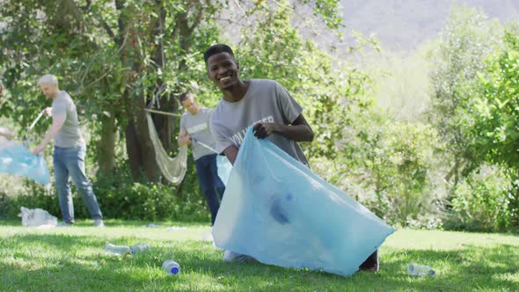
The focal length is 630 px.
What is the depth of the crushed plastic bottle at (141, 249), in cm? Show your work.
Opposite edges: (130, 250), (149, 245)
True size ≈ 14.2 cm
Apparent size = √((149 - 130)² + (250 - 245)²) = 20 px
Distance = focal length × true size / apparent size = 630 × 14.2 / 20 = 447.3 cm
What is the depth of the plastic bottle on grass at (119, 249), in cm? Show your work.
Opposite edges: (104, 247), (131, 252)
True size ≈ 19.5 cm
Apparent size = √((131 - 104)² + (252 - 247)²) = 27 px
Distance = focal length × true size / apparent size = 630 × 19.5 / 27 = 455.0 cm
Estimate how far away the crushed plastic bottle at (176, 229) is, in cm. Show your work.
Opposite edges: (166, 229), (186, 228)
True size ≈ 24.6 cm
Apparent size = √((186 - 166)² + (229 - 228)²) = 20 px
Distance = focal length × true size / apparent size = 630 × 24.6 / 20 = 774.9 cm
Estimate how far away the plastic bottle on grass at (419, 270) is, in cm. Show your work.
Opposite edges: (407, 269), (435, 271)
True size ≈ 16.6 cm
Apparent size = √((435 - 407)² + (271 - 269)²) = 28 px
Distance = focal length × true size / apparent size = 630 × 16.6 / 28 = 373.5 cm
